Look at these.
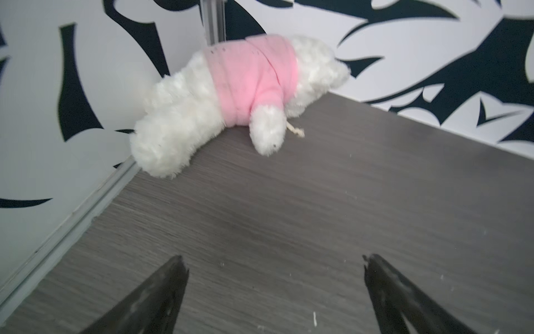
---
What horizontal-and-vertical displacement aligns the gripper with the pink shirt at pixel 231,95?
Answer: 0.051 metres to the left and 0.050 metres up
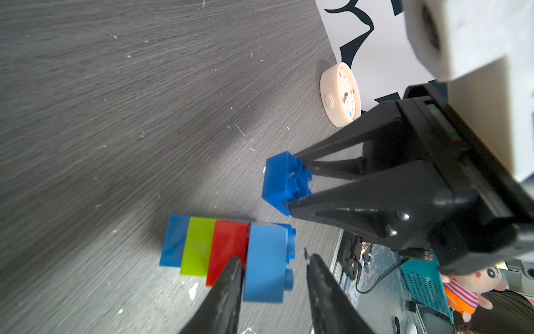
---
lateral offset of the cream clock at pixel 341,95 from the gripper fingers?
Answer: 0.134 metres to the right
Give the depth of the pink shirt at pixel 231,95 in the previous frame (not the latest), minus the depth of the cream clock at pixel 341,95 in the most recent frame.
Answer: -0.128 metres
